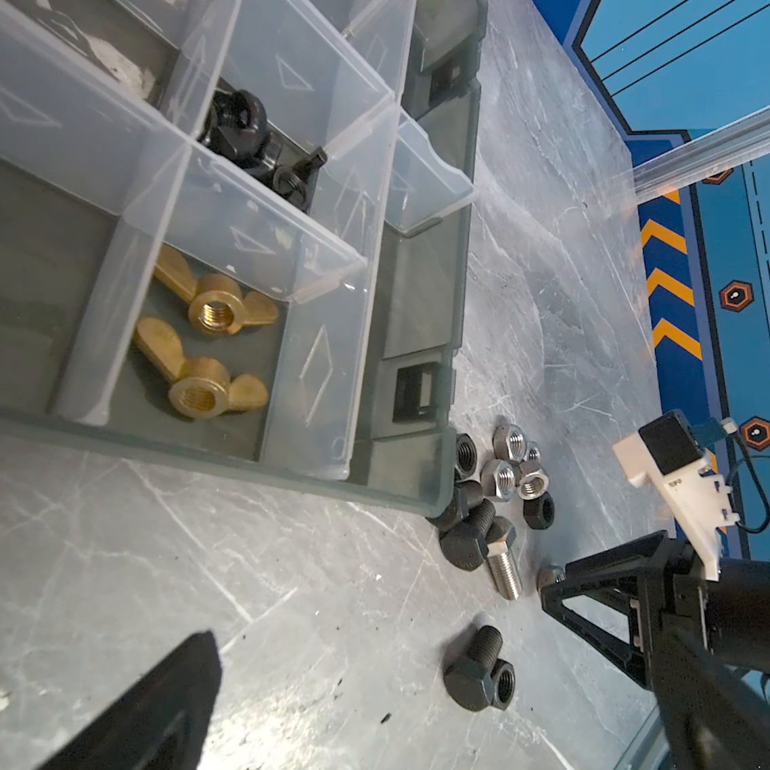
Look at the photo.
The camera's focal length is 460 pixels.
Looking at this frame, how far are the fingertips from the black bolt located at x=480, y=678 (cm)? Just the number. 17.3
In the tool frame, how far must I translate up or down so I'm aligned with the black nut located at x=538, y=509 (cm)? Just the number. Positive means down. 12.7
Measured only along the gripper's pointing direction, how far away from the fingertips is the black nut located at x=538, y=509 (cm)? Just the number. 19.8
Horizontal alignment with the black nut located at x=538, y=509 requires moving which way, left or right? right
